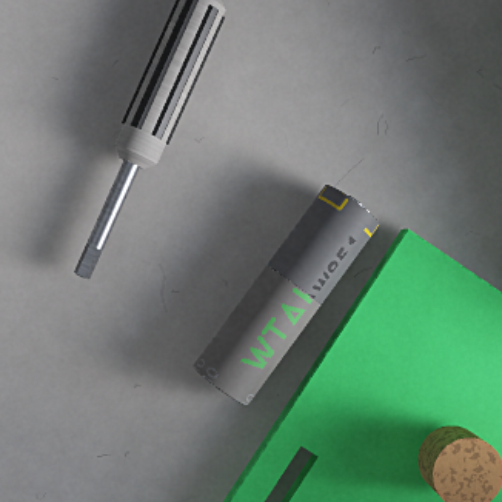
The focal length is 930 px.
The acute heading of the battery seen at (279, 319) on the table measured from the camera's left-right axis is 54°.
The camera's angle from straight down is 2°.
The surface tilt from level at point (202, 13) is 8°.
